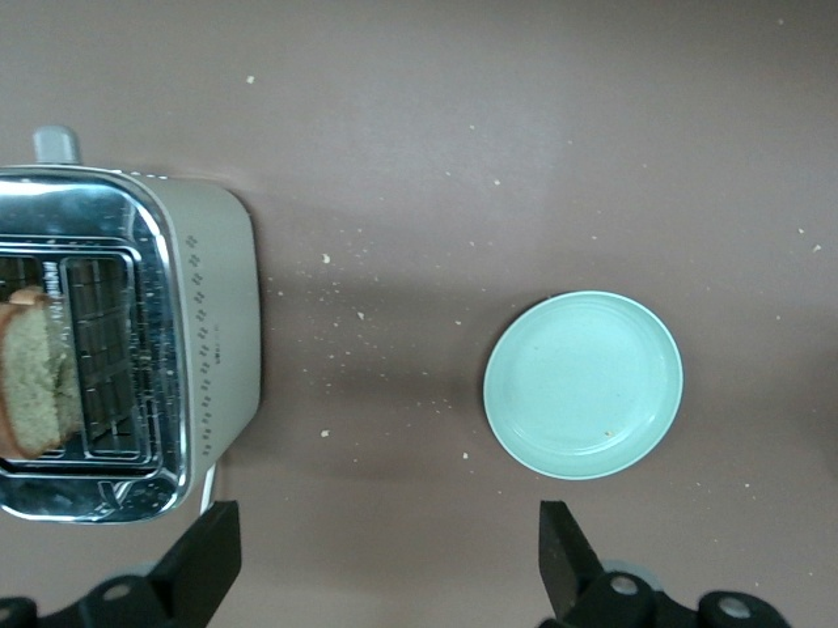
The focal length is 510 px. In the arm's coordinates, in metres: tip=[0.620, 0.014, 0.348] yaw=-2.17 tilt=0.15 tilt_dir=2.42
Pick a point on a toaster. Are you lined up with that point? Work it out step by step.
Toaster: at (147, 255)
Spot straight below the gripper: (418, 299)
Offset right in the picture ≈ -0.164 m
Offset up in the picture ≈ 0.067 m
Picture right, in the arm's axes = (cos(yaw), sin(yaw)) = (cos(-2.17), sin(-2.17)) = (-0.564, -0.826)
Picture up, in the arm's axes = (-sin(yaw), cos(yaw)) = (0.826, -0.564)
Move = offset right × picture right + offset up × picture up = -0.164 × (-0.564, -0.826) + 0.067 × (0.826, -0.564) = (0.148, 0.098) m
New position = tip + move = (0.620, 0.014) + (0.148, 0.098) = (0.768, 0.112) m
Distance to move = √(0.148² + 0.098²) = 0.178 m
Lined up (within 0.02 m)? 0.178 ≥ 0.02, so no
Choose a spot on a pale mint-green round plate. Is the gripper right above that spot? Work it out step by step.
Pale mint-green round plate: at (583, 385)
Spot straight below the gripper: (418, 299)
Offset right in the picture ≈ 0.167 m
Offset up in the picture ≈ -0.094 m
Picture right, in the arm's axes = (cos(yaw), sin(yaw)) = (cos(-2.17), sin(-2.17)) = (-0.564, -0.826)
Picture up, in the arm's axes = (-sin(yaw), cos(yaw)) = (0.826, -0.564)
Move = offset right × picture right + offset up × picture up = 0.167 × (-0.564, -0.826) + (-0.094) × (0.826, -0.564) = (-0.172, -0.085) m
New position = tip + move = (0.620, 0.014) + (-0.172, -0.085) = (0.448, -0.071) m
Distance to move = √((-0.172)² + (-0.085)²) = 0.192 m
Lined up (within 0.02 m)? 0.192 ≥ 0.02, so no
